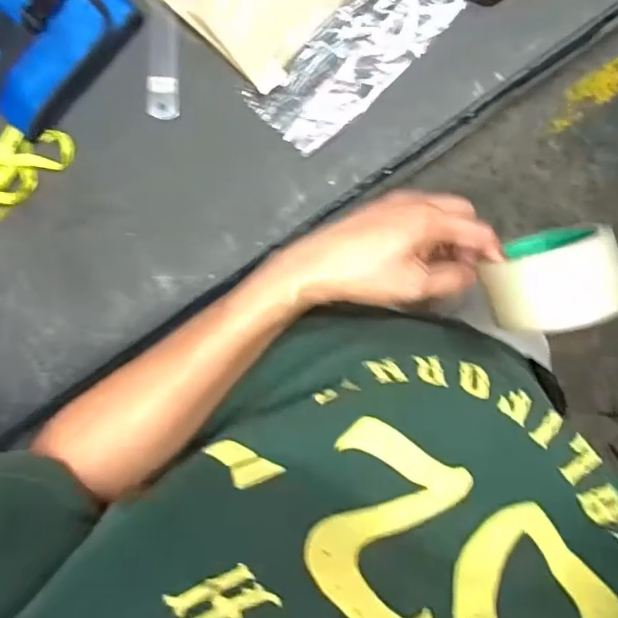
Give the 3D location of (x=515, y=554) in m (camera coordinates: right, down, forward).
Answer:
(0.109, 0.126, 0.299)

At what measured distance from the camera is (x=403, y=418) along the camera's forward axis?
1.071 feet

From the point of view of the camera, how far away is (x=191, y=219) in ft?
1.741

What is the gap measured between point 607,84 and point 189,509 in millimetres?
1463

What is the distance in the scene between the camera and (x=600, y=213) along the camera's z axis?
1.346 m

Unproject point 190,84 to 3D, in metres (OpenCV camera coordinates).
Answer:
(-0.124, -0.237, 0.502)

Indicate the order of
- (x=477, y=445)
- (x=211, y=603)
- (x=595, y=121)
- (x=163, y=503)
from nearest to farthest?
(x=211, y=603), (x=163, y=503), (x=477, y=445), (x=595, y=121)

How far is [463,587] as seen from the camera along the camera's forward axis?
0.890 feet

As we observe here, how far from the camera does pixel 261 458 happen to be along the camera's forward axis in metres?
0.302

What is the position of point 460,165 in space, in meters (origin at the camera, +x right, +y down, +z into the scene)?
(0.400, -0.386, 1.314)

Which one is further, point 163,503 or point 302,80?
point 302,80

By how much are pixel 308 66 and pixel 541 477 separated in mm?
405

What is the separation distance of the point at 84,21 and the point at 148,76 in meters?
0.078

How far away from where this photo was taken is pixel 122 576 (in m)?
0.227

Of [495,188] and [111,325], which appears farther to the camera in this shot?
[495,188]

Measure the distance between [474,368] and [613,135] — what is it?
4.135ft

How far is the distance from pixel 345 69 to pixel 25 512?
43.9 centimetres

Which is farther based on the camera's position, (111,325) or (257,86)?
(111,325)

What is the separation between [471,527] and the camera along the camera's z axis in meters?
0.297

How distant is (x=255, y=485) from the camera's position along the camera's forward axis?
0.287m

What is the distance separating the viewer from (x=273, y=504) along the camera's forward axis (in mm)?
277

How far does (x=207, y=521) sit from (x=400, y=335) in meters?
0.209

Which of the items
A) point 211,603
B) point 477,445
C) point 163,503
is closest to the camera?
point 211,603
